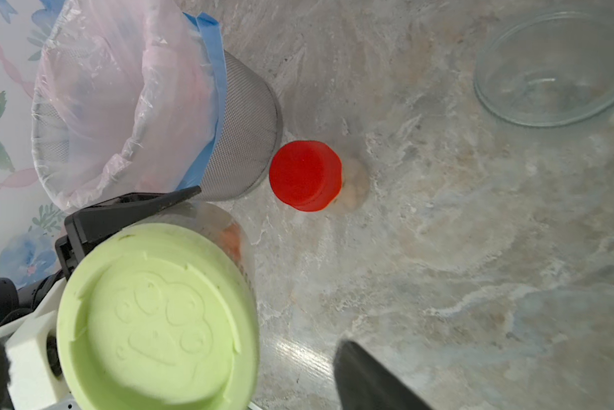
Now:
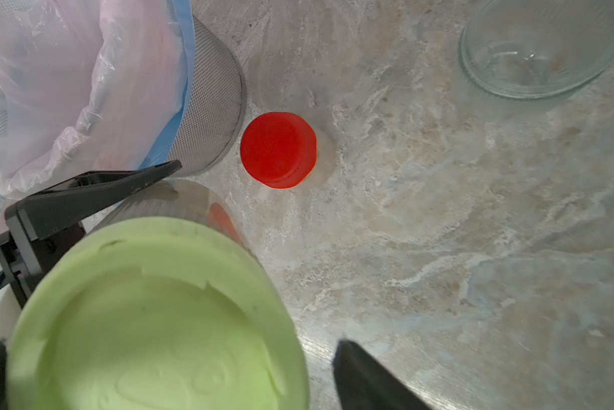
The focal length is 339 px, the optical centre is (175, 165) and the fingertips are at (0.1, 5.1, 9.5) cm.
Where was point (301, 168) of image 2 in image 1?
[325, 192]
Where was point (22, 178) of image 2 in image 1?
[78, 196]
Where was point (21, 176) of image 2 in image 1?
[78, 195]
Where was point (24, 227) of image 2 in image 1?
[78, 232]
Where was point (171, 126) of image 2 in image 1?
[204, 154]
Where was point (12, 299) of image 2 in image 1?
[64, 282]
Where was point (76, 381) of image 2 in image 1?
[101, 333]
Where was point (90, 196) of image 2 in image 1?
[127, 211]
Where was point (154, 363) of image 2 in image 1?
[154, 326]
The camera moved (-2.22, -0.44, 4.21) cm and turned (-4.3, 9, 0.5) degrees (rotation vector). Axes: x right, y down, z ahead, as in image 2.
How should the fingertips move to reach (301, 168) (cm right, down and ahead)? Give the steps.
Same point in image 1: (325, 192)
Lens distortion: small
Corrected for the turn = (325, 192) rotated by (4.3, -9, -0.5) degrees = (265, 165)
Shift in x = 265 - 301 = -36 px
Pixels from centre = 265 - 175 = 90 px
Depth = (focal length * move right - pixels from centre * move ahead) / shift = (339 * (-2.22) - 90 * 4.21) / (-36) = (-752.58 - 378.9) / (-36) = -1131.48 / (-36) = 31.4 cm
Right of the camera = (x - centre x) * depth / focal length = (301 - 175) * 31.4 / 339 = 11.7 cm
Down from the camera = (y - centre y) * depth / focal length = (168 - 165) * 31.4 / 339 = 0.3 cm
Offset = (right, down, depth) - fingertips = (11.7, 0.3, 31.4) - (0.1, 5.1, 9.5) = (11.6, -4.8, 21.9) cm
Between the fingers? no
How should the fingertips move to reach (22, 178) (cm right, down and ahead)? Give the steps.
Same point in image 1: (78, 196)
Lens distortion: small
Corrected for the turn = (78, 196) rotated by (4.3, -9, -0.5) degrees = (18, 173)
Shift in y = 173 - 178 = -5 px, too small to triangulate
Depth by eye ~ 29.0 cm
Right of the camera = (x - centre x) * depth / focal length = (22 - 175) * 29.0 / 339 = -13.1 cm
Down from the camera = (y - centre y) * depth / focal length = (178 - 165) * 29.0 / 339 = 1.1 cm
Offset = (right, down, depth) - fingertips = (-13.1, 1.1, 29.0) - (0.1, 5.1, 9.5) = (-13.2, -4.0, 19.5) cm
Between the fingers? no
